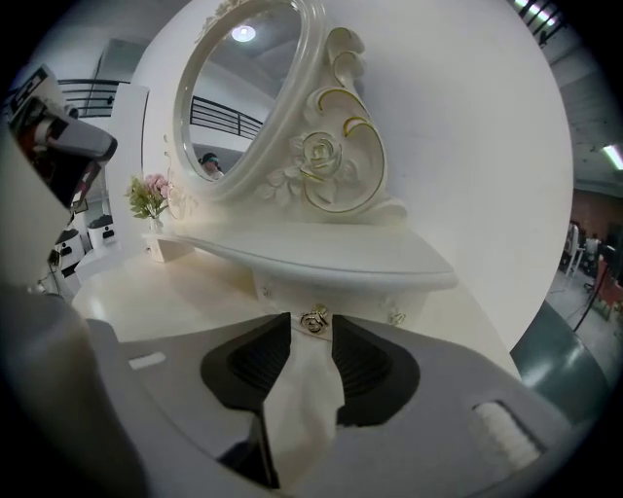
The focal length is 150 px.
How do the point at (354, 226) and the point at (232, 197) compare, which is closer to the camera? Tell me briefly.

The point at (354, 226) is the nearer one.

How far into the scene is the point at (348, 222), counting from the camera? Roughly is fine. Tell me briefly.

Roughly 204 mm.

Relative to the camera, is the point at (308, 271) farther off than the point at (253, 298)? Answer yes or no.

No

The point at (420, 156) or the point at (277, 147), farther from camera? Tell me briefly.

The point at (277, 147) is more distant.

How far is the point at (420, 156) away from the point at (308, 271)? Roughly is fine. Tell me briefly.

Estimated: 216 mm.

